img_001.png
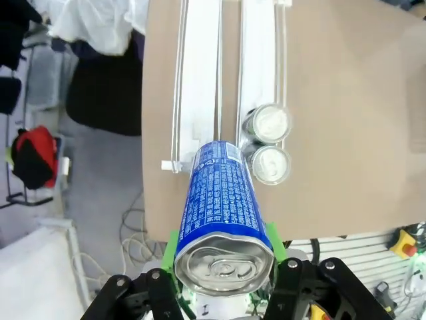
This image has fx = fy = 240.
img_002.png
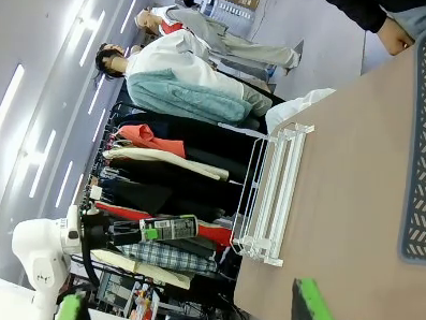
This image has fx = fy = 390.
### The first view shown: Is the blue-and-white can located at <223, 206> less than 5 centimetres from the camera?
No

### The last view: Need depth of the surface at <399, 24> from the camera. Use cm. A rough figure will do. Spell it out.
Seventy-four centimetres

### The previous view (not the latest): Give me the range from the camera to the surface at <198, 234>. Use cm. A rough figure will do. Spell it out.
Eleven centimetres

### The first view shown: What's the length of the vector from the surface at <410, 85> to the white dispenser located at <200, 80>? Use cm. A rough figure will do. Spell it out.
Fifty-two centimetres

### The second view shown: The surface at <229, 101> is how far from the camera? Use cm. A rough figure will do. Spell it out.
One hundred eighty-seven centimetres

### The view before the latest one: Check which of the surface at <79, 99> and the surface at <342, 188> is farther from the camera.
The surface at <79, 99>

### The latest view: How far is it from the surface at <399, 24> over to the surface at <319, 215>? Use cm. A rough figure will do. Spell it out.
Forty-five centimetres

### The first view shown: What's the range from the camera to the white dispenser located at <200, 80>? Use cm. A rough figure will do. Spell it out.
Forty-four centimetres

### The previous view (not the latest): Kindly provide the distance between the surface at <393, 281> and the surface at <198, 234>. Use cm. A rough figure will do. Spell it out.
Ninety-five centimetres

